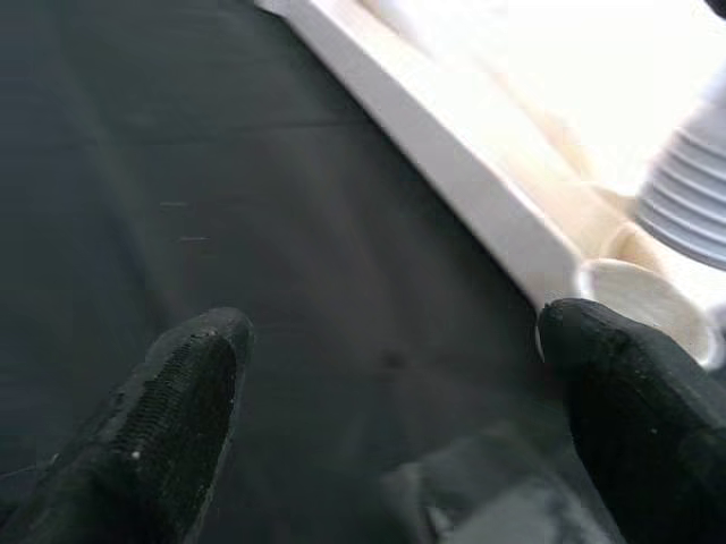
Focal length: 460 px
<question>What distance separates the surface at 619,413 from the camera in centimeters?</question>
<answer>7.1 cm</answer>
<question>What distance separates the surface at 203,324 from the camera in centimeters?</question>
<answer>8.4 cm</answer>
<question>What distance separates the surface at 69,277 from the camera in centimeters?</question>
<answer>15.5 cm</answer>
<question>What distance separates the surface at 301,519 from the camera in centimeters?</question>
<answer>11.9 cm</answer>
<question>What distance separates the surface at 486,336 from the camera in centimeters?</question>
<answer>18.7 cm</answer>
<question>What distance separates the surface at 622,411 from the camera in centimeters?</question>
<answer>7.0 cm</answer>
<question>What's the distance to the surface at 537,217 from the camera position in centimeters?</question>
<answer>20.8 cm</answer>
